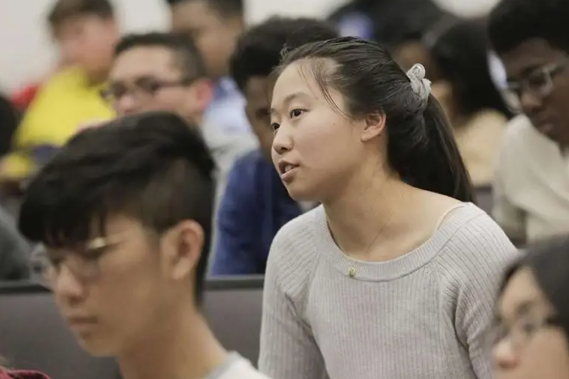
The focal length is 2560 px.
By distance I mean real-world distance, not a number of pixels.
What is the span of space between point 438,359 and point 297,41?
3.53ft

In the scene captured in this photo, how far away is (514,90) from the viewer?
5.64m

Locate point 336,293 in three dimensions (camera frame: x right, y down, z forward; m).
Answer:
(0.09, 0.17, 4.25)

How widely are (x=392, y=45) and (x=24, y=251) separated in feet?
11.2

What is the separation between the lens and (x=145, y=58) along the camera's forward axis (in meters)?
7.03

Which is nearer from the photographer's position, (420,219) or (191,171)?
(191,171)

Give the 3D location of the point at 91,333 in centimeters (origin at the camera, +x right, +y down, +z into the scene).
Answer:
(-23, 17, 303)

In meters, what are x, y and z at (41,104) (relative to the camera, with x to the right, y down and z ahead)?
(-0.90, -0.32, 9.54)

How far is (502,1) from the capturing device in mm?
5737

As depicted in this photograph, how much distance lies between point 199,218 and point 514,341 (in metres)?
0.44

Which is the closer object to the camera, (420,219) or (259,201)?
(420,219)

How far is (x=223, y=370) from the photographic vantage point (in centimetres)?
302

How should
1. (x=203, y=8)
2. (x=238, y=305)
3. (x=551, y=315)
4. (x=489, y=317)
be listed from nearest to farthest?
(x=551, y=315)
(x=489, y=317)
(x=238, y=305)
(x=203, y=8)

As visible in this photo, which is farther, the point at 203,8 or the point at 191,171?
the point at 203,8

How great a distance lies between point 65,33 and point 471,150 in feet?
9.22

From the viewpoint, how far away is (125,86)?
6931 mm

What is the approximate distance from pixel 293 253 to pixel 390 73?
41cm

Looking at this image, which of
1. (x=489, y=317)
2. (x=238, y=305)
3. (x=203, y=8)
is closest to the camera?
(x=489, y=317)

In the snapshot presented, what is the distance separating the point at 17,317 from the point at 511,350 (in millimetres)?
2861

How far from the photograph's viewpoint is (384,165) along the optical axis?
423 centimetres

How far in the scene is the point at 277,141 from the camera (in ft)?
13.2

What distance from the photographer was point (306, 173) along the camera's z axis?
4.02 m

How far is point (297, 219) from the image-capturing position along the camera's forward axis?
4.53m
